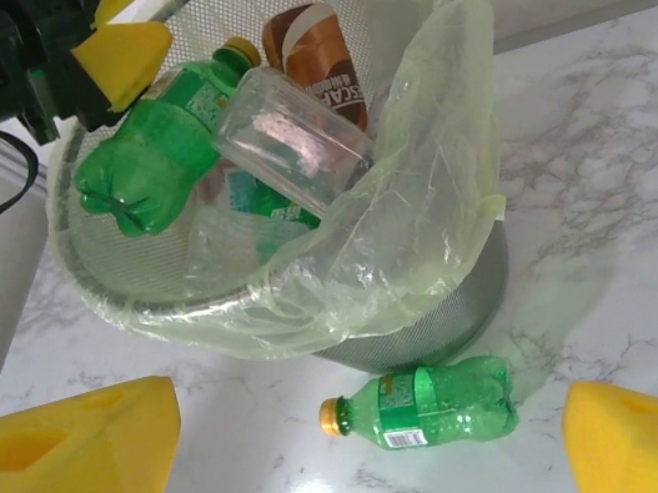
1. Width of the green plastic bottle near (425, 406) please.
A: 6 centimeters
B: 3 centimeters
A
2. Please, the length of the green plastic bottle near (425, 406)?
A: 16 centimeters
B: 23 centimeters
A
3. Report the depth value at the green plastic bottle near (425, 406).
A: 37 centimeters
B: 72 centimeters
A
